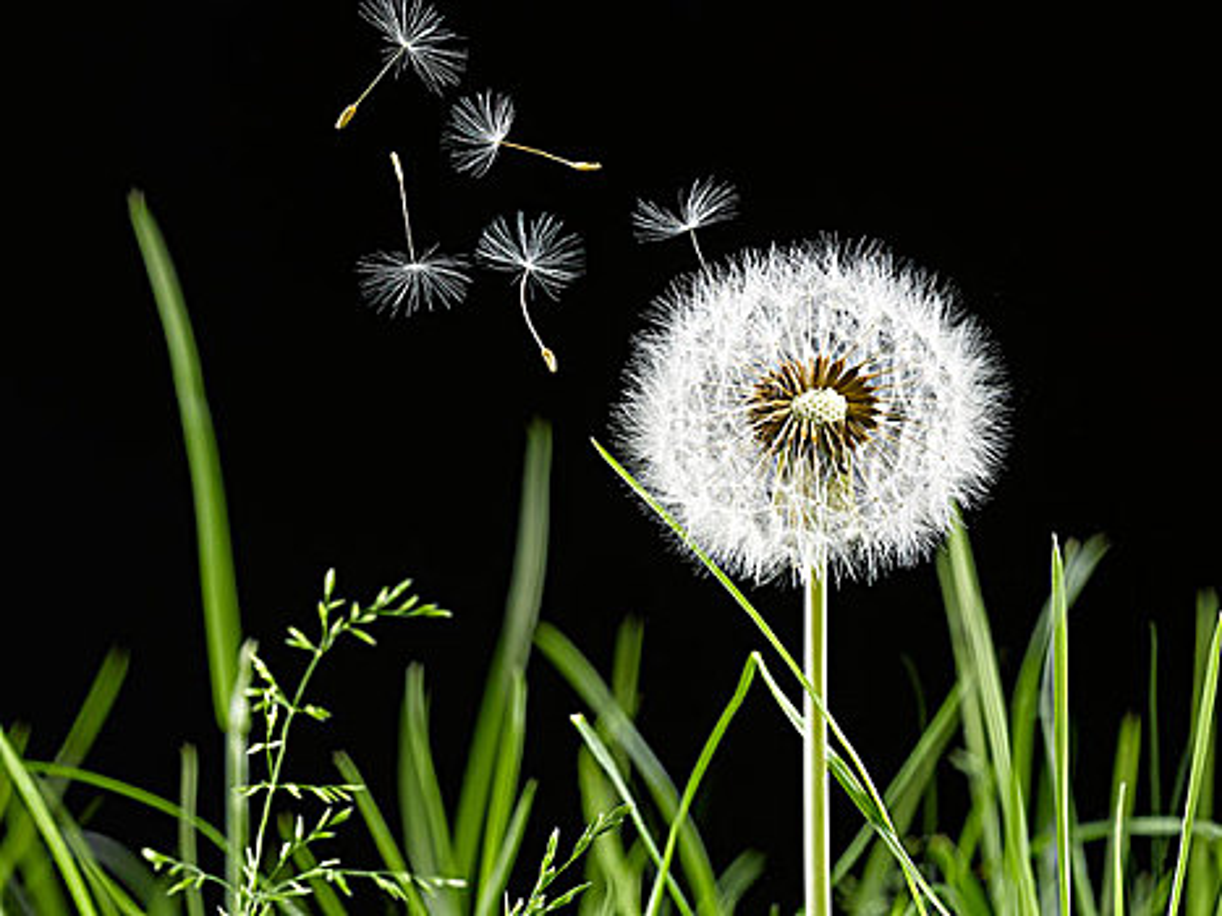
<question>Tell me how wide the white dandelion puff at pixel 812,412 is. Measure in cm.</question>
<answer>4.5 cm or so.</answer>
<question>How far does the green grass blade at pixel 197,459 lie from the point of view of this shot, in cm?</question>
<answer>The camera is 24.6 cm from the green grass blade at pixel 197,459.</answer>
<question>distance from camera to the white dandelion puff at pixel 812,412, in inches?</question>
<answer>The camera is 8.7 in from the white dandelion puff at pixel 812,412.</answer>
